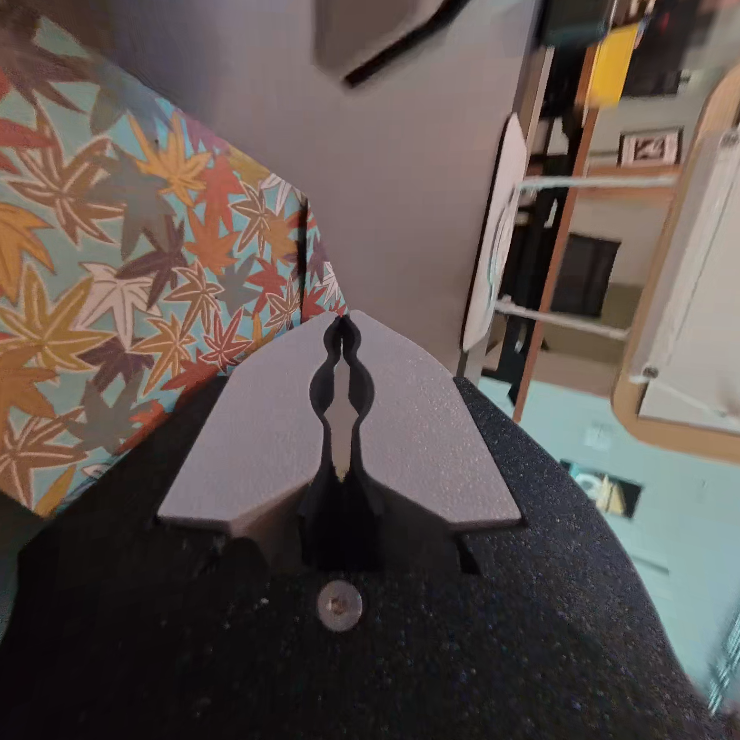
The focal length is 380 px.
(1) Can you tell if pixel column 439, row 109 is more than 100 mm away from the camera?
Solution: Yes
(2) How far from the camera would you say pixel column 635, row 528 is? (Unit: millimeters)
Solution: Roughly 4353 mm
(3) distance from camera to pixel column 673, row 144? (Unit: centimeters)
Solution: Roughly 228.6 cm
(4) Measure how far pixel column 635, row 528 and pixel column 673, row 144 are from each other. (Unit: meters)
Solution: Roughly 3.748 m
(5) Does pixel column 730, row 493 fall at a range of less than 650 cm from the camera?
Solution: Yes
